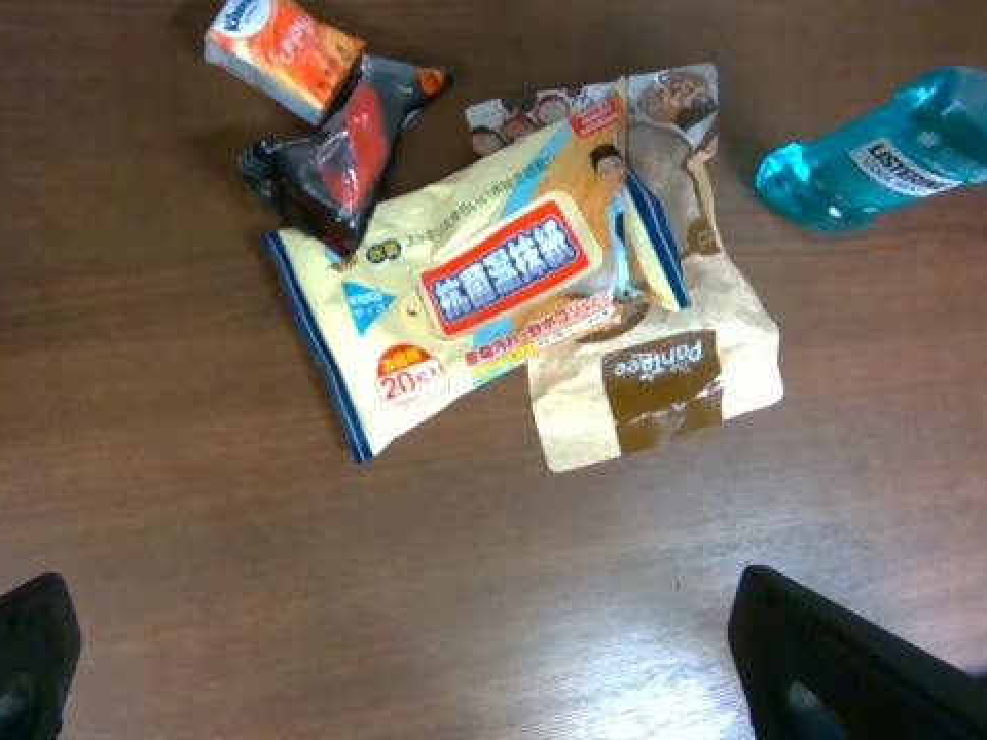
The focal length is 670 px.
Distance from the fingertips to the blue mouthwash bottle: 397 millimeters.
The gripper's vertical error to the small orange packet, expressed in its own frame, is 68 millimeters up.
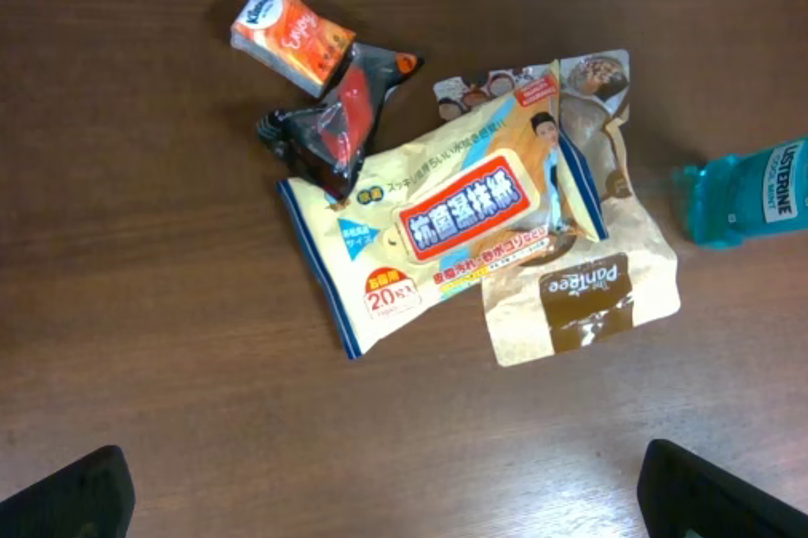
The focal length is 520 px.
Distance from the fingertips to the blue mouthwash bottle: 409 millimeters.
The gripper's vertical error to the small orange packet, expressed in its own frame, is 73 millimeters up.
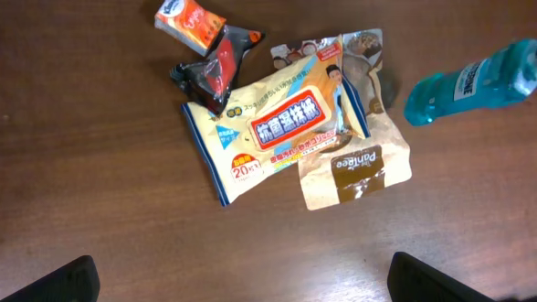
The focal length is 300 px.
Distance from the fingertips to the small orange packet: 340 millimeters.
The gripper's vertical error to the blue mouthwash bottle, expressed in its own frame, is 16 millimeters up.
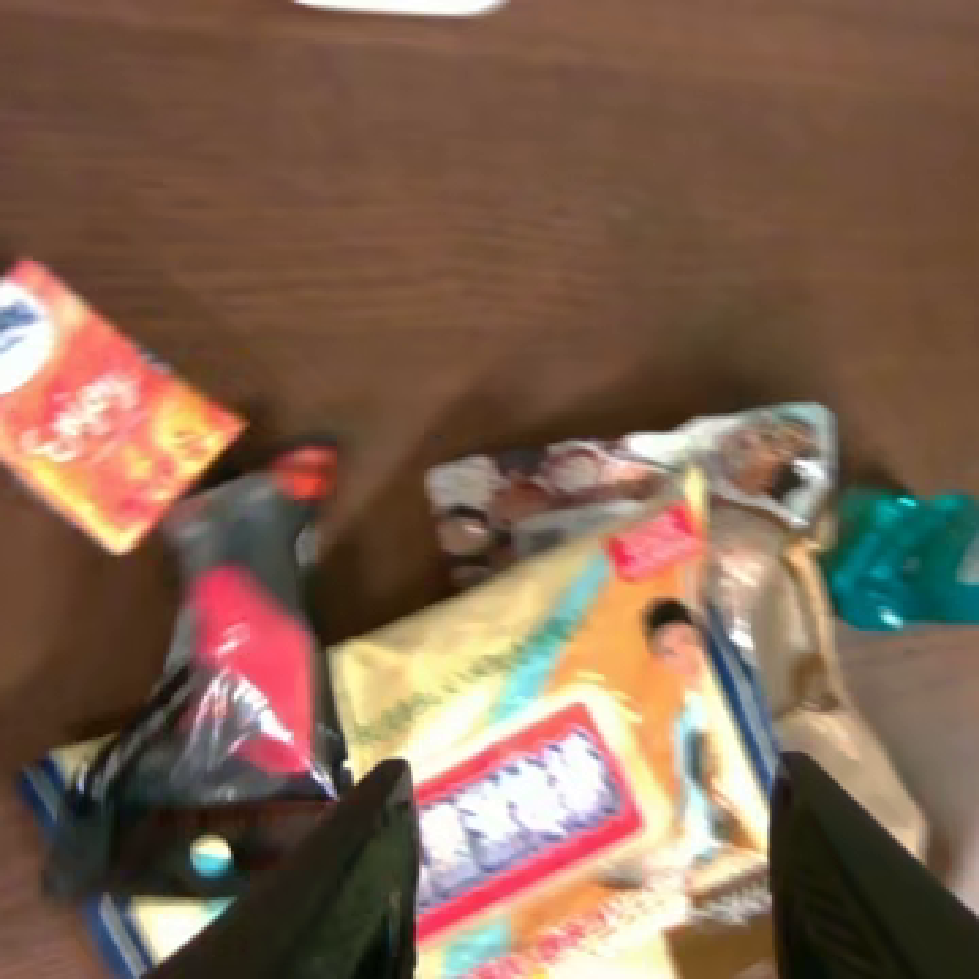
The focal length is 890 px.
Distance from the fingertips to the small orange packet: 220 millimeters.
